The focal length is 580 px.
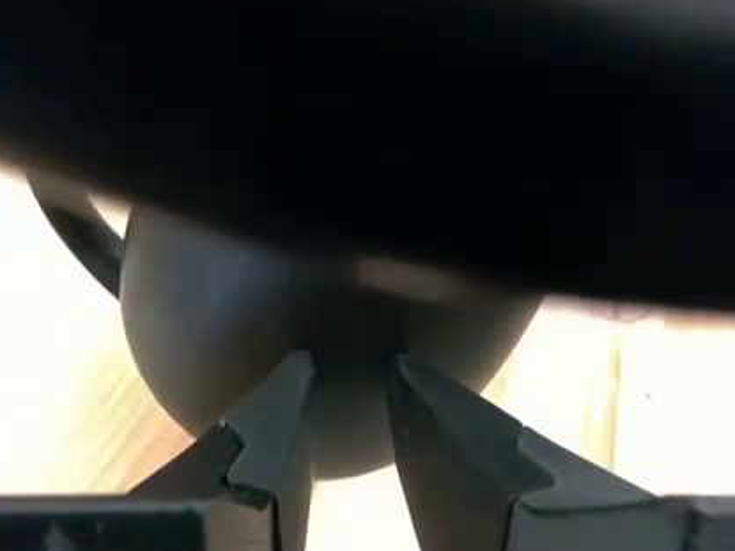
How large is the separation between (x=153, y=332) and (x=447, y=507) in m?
0.076

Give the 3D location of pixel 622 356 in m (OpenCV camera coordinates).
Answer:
(0.187, 0.061, 0.449)

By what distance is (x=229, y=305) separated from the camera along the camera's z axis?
0.360 feet

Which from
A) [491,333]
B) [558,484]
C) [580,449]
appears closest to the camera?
[558,484]

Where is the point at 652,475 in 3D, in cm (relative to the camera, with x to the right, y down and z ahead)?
(18.6, 13.2, 40.0)

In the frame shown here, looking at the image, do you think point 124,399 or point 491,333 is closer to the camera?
point 491,333

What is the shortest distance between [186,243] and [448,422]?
0.064 m

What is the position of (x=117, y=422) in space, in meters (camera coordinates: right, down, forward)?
(-0.142, 0.084, 0.311)

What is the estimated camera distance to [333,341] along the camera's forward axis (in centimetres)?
10.8

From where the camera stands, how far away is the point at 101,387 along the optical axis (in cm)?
31.9

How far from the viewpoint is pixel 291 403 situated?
3.19 inches

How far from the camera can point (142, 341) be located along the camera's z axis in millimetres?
125

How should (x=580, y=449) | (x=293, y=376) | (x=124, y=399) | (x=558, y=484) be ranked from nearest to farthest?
(x=558, y=484)
(x=293, y=376)
(x=124, y=399)
(x=580, y=449)

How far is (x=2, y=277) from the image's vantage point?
1.095ft

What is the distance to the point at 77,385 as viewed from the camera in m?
0.314

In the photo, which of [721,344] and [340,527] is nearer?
[340,527]

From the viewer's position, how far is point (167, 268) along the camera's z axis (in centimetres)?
11.7

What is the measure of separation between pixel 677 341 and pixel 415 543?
10.89 inches

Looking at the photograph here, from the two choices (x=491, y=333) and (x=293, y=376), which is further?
(x=491, y=333)

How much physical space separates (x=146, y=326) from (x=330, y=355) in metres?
0.045

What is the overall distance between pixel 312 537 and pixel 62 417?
15.4 cm

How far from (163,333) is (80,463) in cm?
22.4

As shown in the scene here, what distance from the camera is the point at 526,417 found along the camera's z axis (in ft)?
1.297
